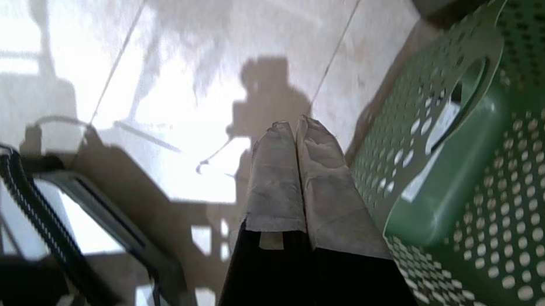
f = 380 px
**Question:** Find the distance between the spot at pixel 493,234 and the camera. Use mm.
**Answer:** 592 millimeters

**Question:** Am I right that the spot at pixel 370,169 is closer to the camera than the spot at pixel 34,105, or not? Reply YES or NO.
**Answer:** YES

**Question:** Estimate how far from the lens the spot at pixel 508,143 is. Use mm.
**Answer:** 661 millimeters

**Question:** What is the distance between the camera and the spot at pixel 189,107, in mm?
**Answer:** 664 millimeters

